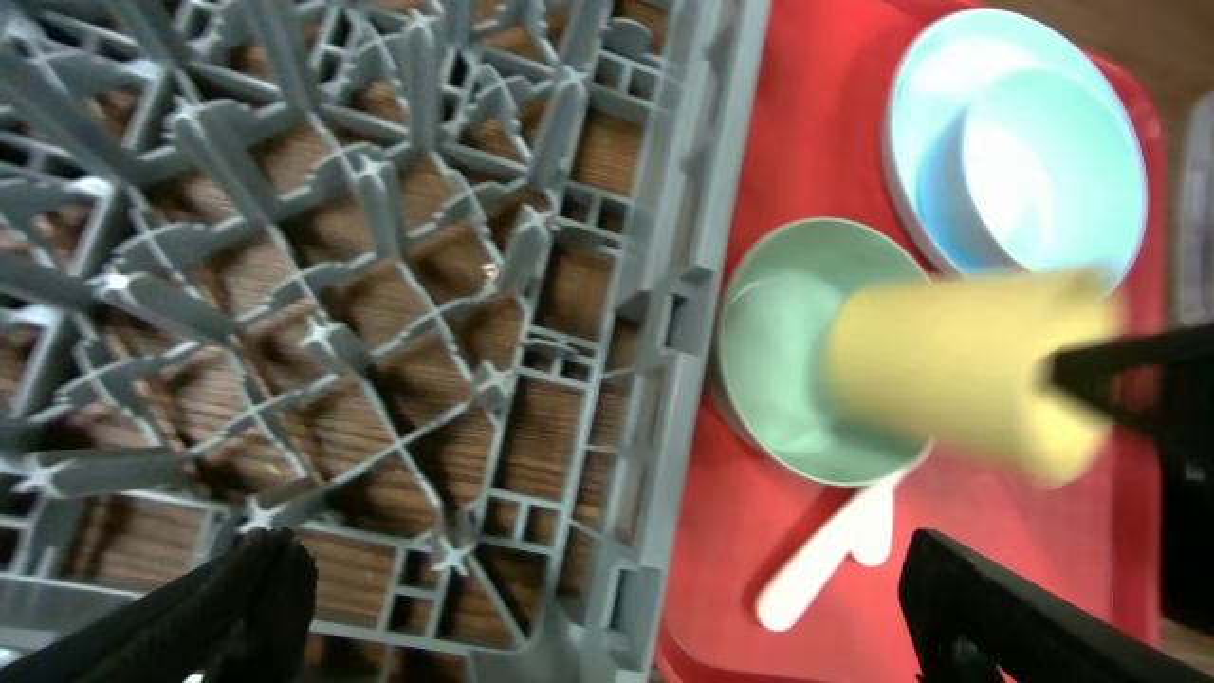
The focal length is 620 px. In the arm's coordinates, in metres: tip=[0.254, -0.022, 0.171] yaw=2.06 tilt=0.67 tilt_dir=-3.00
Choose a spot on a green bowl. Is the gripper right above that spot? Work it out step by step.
Green bowl: at (824, 257)
Where the gripper would land: (498, 491)
Gap right in the image ≈ 0.153 m
Gap up in the image ≈ 0.112 m
Image right, in the arm's axes = (cos(yaw), sin(yaw)) = (cos(2.06), sin(2.06)) = (-0.470, 0.883)
Image up, in the arm's axes = (-sin(yaw), cos(yaw)) = (-0.883, -0.470)
Move = gap right * image right + gap up * image up = 0.153 * (-0.470, 0.883) + 0.112 * (-0.883, -0.470) = (-0.171, 0.082) m
Target = tip + move = (0.254, -0.022) + (-0.171, 0.082) = (0.083, 0.060) m
Length of the move = sqrt((-0.171)^2 + 0.082^2) = 0.190 m
Lined up (within 0.02 m)? 0.190 >= 0.02, so no
